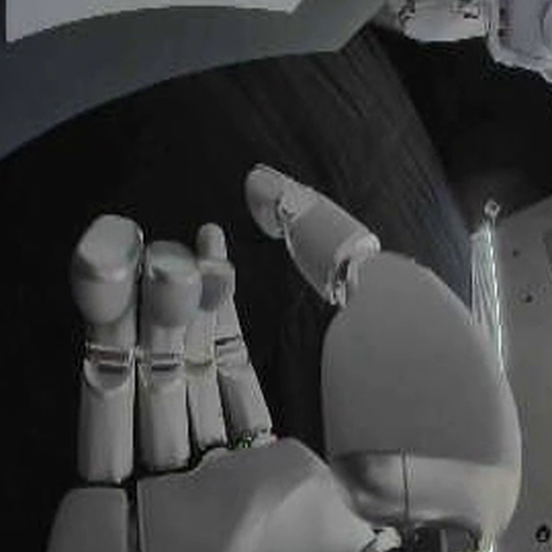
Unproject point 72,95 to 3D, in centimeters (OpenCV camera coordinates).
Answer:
(-19.7, -14.2, 20.3)

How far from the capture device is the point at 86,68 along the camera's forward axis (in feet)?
0.632

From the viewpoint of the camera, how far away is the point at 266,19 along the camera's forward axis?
346mm

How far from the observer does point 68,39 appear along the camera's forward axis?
0.152m

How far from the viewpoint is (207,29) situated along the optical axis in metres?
0.281

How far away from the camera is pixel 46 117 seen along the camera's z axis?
0.636ft

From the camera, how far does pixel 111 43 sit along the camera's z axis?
0.635 feet

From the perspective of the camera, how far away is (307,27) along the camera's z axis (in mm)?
454

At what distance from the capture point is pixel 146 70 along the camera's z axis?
0.264 meters

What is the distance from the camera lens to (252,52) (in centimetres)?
40.7
